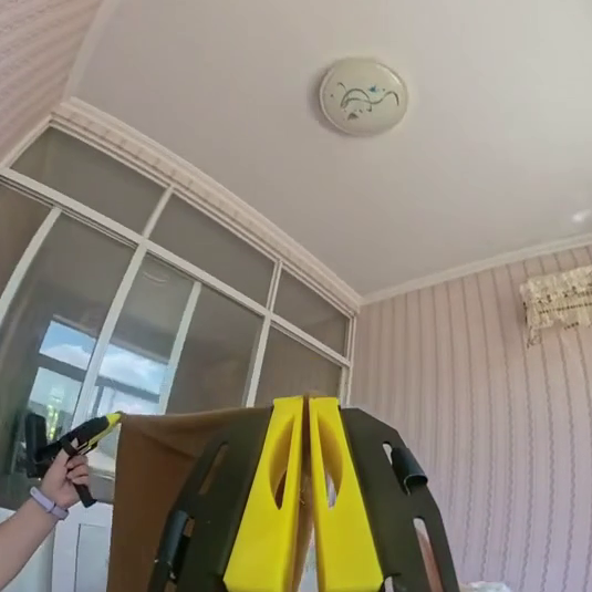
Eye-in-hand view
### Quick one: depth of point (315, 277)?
234.6 centimetres

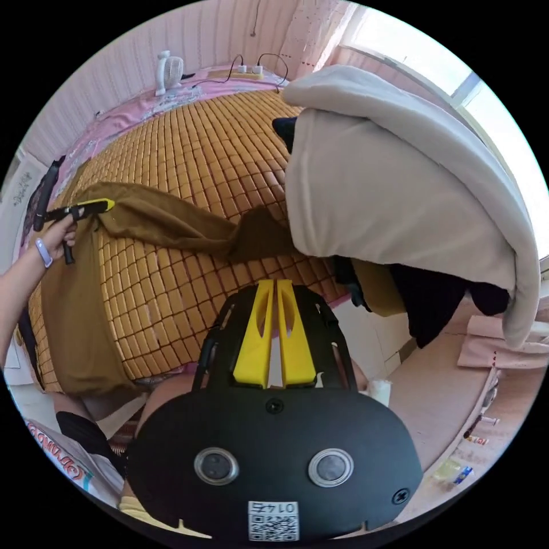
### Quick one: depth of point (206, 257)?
24.3 centimetres

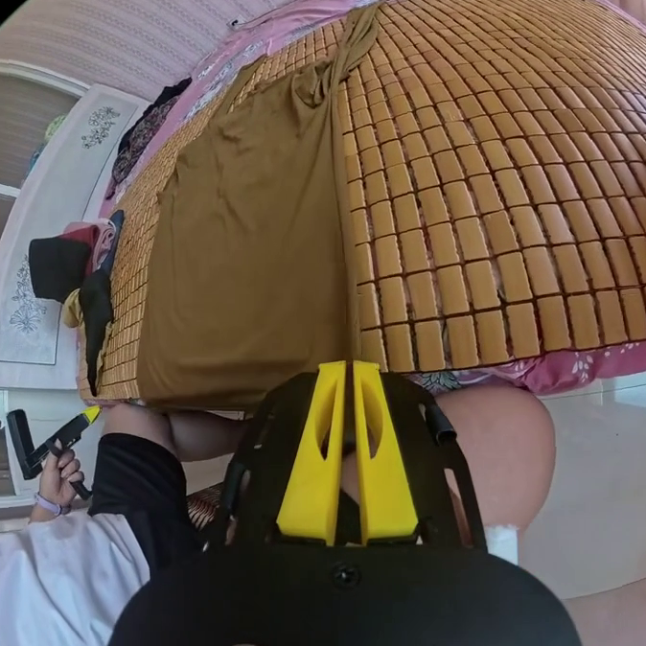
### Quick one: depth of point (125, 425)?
46.3 centimetres

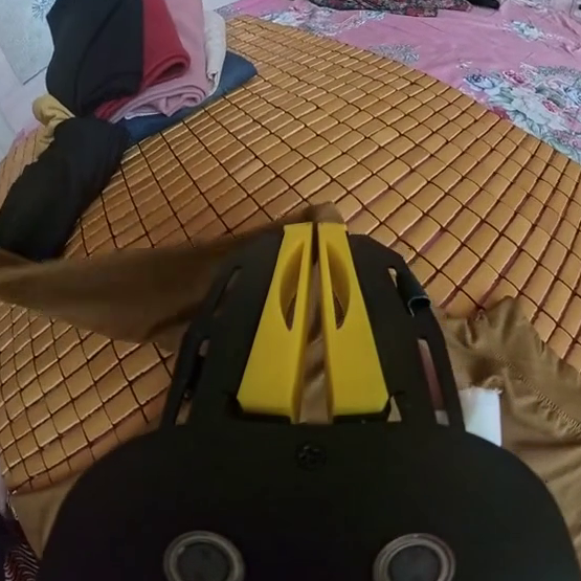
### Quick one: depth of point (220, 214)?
32.1 centimetres

